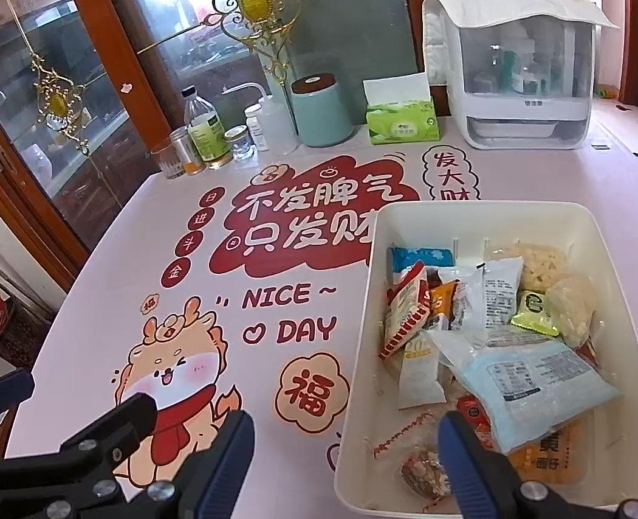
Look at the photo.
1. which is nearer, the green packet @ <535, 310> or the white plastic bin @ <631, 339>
The white plastic bin
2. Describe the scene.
A pink tablecloth with Chinese lettering and a cartoon animal covers a table, and a white bin of packaged food sits on the right. Bottles, jars, a canister, tissues and a clear-fronted white appliance or case stand along the back. Dark gripper jaws show at the bottom, and wood-framed glass doors are behind the table.
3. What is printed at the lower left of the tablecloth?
A cartoon animal wearing a scarf
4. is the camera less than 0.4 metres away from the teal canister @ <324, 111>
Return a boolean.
False
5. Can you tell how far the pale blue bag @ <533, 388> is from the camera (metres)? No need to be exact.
0.23 metres
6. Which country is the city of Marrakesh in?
Marrakesh is in Morocco.
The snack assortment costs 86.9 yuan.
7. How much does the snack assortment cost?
The snack assortment costs 86.9 yuan.
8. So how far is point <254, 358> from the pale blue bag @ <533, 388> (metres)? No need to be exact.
0.30 metres
